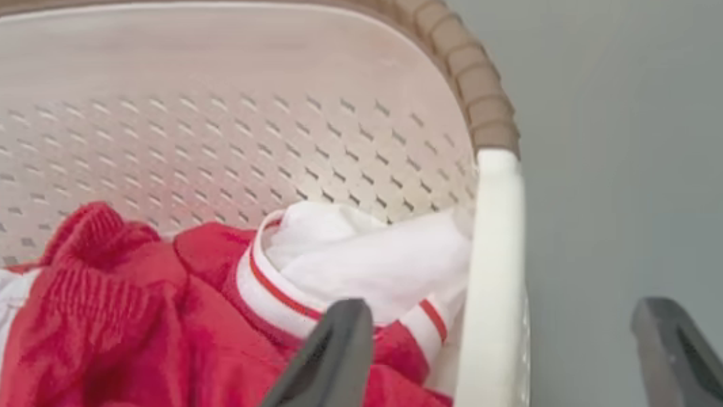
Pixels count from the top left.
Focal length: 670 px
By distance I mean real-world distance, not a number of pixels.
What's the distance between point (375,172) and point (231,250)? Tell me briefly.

Looks like 8.4 centimetres.

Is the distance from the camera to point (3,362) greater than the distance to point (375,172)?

no

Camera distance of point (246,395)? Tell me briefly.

Somewhere near 22.7 centimetres.

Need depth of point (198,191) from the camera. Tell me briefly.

Looks like 31.2 centimetres.

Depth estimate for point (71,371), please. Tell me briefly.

The camera is 22.4 centimetres from point (71,371).

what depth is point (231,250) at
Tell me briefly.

It's about 30.7 centimetres away.

